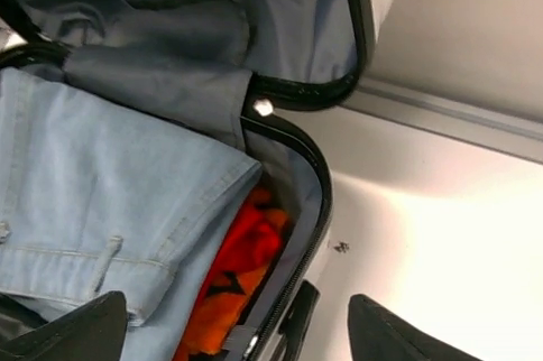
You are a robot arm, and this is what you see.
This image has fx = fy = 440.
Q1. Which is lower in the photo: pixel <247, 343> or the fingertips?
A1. Pixel <247, 343>

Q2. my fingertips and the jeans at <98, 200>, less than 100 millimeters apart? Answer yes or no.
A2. No

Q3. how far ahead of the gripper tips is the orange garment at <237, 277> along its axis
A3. Around 13.5 centimeters

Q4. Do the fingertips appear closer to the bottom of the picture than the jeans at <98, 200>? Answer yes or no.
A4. Yes

